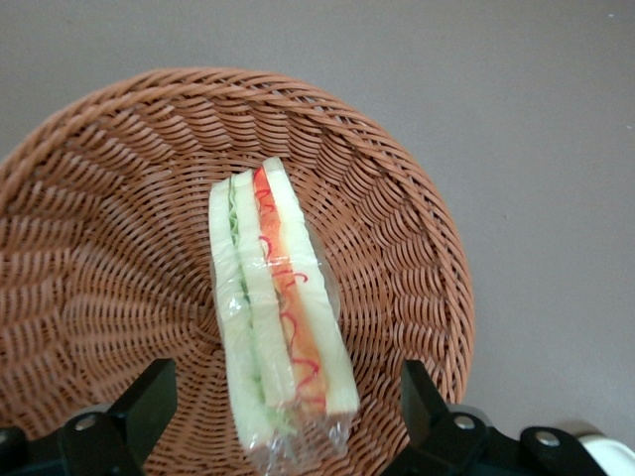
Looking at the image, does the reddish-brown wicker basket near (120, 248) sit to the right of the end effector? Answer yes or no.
No

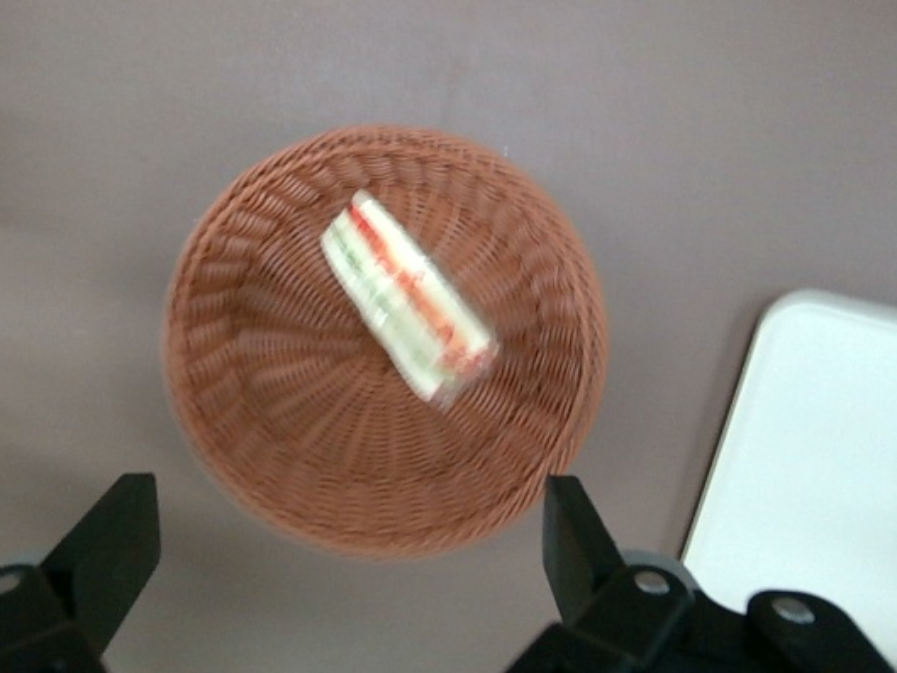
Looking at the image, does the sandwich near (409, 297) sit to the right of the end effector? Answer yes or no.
Yes

